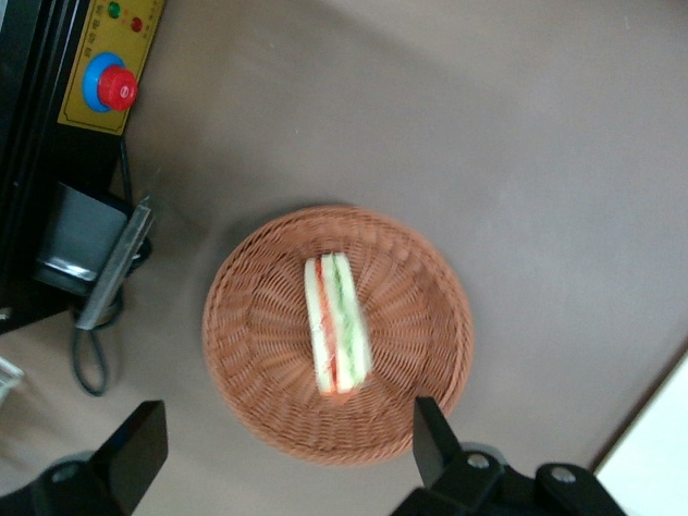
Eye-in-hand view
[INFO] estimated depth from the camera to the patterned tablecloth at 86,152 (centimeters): patterned tablecloth not visible
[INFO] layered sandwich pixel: 335,323
